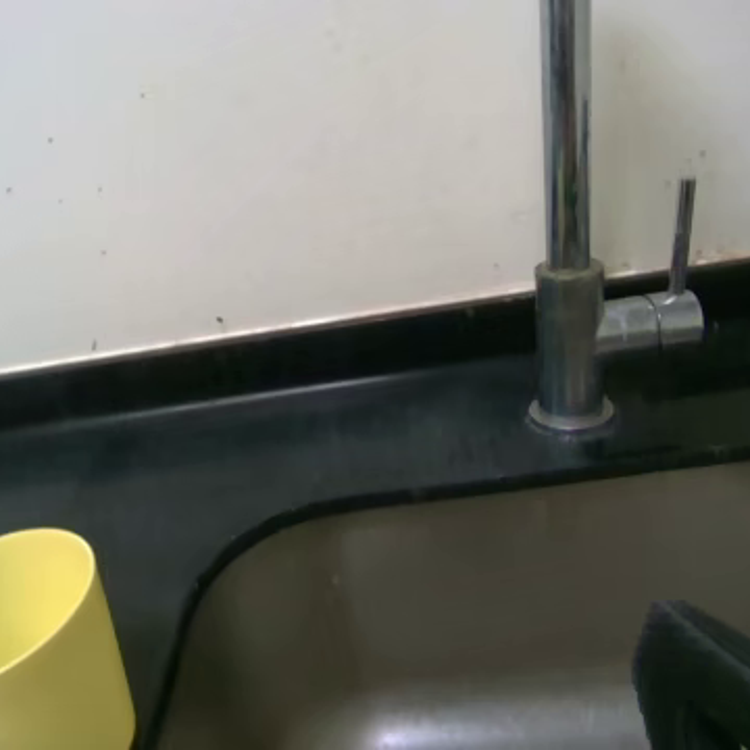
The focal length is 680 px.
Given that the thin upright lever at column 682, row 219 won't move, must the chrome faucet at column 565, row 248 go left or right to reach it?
right
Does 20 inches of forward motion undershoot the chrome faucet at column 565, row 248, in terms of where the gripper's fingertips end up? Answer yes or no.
no
